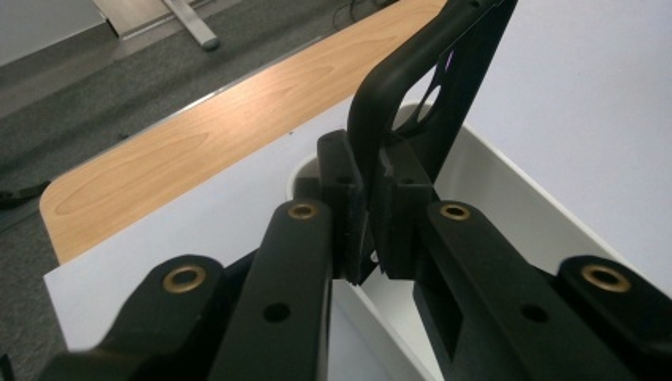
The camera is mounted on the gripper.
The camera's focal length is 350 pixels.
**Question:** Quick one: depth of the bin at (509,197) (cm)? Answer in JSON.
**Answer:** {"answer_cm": 17.0}

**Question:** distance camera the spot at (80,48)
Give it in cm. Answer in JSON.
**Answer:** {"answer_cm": 137.9}

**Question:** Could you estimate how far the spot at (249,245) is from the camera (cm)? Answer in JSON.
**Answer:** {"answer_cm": 24.0}

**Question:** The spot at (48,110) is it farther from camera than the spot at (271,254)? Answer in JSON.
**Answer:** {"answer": true}

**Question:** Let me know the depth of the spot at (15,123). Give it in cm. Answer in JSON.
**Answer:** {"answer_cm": 122.2}

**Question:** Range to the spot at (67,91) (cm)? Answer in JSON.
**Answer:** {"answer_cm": 129.9}

